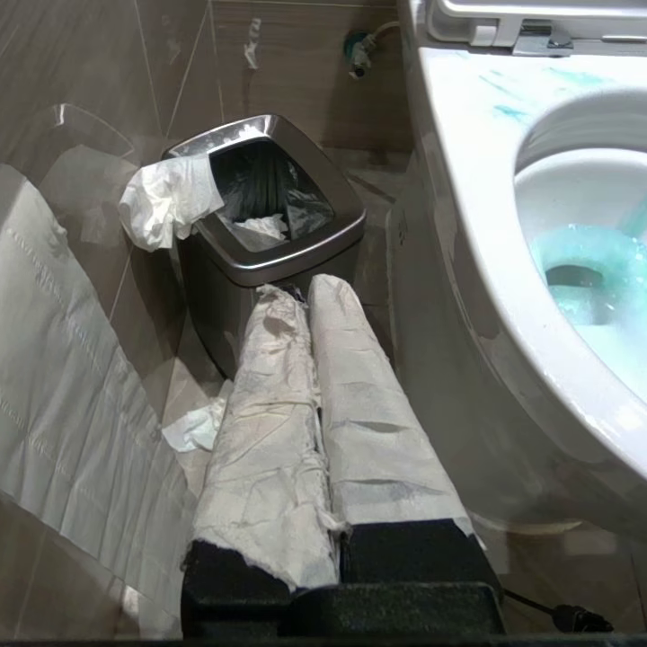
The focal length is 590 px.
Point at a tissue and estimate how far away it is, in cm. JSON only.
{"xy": [170, 199], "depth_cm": 62.8}
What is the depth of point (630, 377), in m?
0.557
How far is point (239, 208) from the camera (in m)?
0.791
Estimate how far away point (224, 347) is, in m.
0.773
